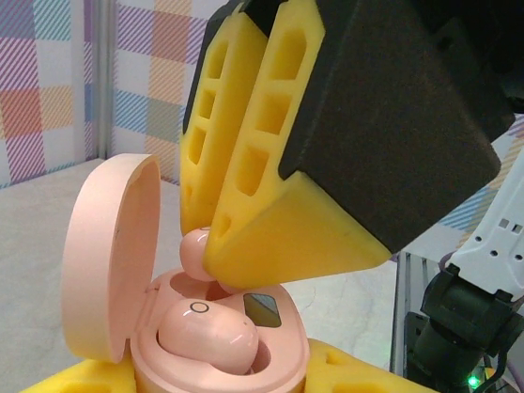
Query: To shove the lid toward the middle of the image, which side of it do you press on, left or right?
Result: Left.
Query: From the camera's viewpoint, would 'go right of the lid' be a good hint for finding the seated earbud at column 206, row 331?
Result: Yes.
